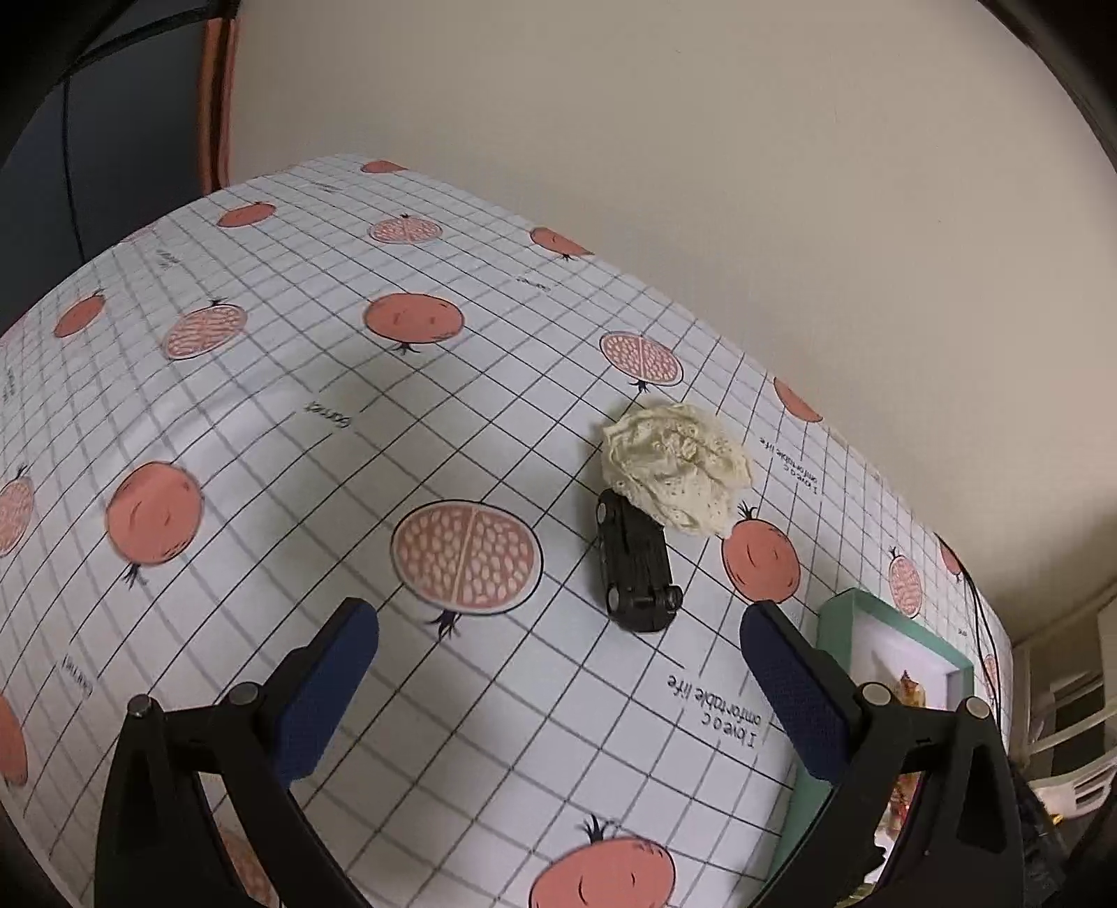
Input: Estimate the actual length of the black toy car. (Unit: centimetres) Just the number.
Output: 6.1
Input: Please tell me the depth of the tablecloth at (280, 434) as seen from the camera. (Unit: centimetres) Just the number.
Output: 19.9
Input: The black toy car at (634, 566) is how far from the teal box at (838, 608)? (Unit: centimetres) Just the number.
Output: 15.5
